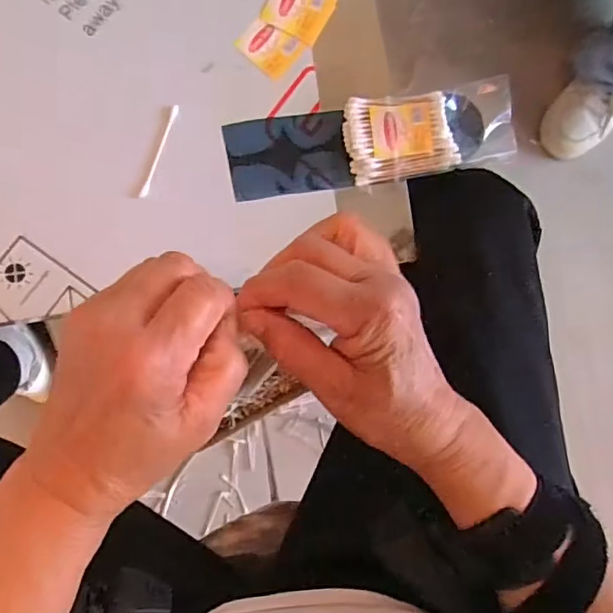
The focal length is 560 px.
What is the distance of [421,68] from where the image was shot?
3.279 feet

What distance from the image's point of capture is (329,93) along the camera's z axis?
43.0cm

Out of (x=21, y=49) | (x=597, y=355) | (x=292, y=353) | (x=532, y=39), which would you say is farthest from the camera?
(x=597, y=355)

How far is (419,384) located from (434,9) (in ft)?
2.97

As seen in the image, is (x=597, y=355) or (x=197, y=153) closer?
(x=197, y=153)

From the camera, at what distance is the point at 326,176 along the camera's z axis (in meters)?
0.43

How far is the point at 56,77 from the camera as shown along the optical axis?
1.343 feet

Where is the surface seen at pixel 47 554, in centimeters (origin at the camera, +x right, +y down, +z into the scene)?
(-10.6, 10.1, 22.7)

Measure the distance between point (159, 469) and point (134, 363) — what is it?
0.06 meters

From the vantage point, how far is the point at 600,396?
1103 millimetres

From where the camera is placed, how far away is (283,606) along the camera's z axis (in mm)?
292

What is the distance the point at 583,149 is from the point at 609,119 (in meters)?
0.06

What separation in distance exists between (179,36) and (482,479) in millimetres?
372

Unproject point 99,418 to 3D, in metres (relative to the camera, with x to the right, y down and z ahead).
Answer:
(-0.082, 0.044, 0.220)

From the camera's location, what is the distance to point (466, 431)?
0.894 ft

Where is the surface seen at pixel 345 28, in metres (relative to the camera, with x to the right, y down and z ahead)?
(0.031, -0.218, 0.435)

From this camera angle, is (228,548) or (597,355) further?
(597,355)

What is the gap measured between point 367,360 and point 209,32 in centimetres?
30.6

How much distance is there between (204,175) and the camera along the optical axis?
0.41m

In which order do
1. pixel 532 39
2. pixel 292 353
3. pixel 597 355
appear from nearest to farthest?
pixel 292 353
pixel 532 39
pixel 597 355

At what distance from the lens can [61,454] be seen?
9.04 inches

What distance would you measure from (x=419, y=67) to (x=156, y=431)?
3.122 feet

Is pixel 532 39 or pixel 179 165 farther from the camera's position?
pixel 532 39
